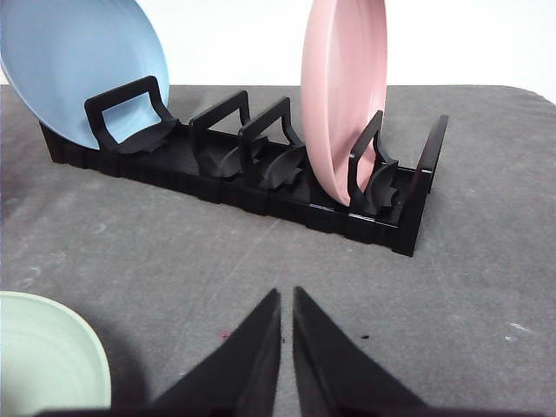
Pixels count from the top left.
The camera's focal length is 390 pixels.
3D dist the point at (412, 296) to the point at (177, 249): 7.3 inches
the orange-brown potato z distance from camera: not in view
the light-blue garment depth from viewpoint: not in this picture
pink dish position in the image: (343, 87)
depth to the point at (269, 56): 26.6 inches
